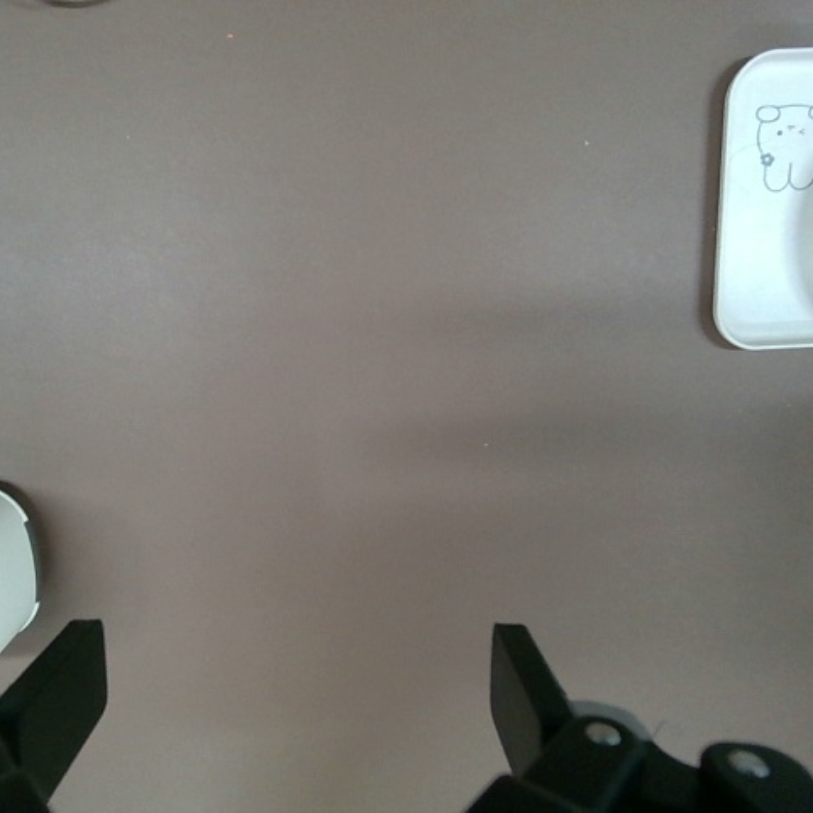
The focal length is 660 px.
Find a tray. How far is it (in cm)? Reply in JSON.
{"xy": [791, 204], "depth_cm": 50.9}
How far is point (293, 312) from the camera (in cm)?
51.2
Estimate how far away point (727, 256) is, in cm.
51.5
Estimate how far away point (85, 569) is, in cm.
54.5
